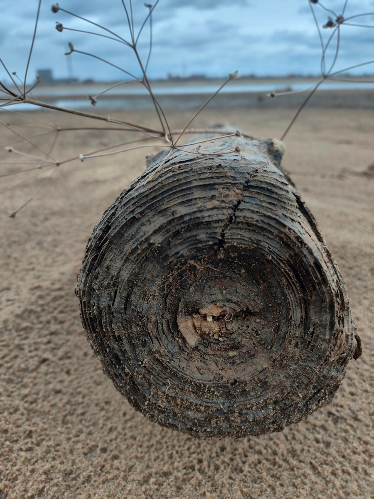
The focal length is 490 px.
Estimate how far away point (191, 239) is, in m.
0.266
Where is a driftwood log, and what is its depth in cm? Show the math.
Position in the image: (216, 293)
Opposite edges: (166, 151), (264, 431)
Apparent size = √((264 − 166)² + (431 − 151)²) = 297 px
Real size ≈ 17.0 cm
Depth = focal length × real size / apparent size = 490 × 17.0 / 297 = 28.0 cm
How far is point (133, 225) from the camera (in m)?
0.276
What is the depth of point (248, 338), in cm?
28.5
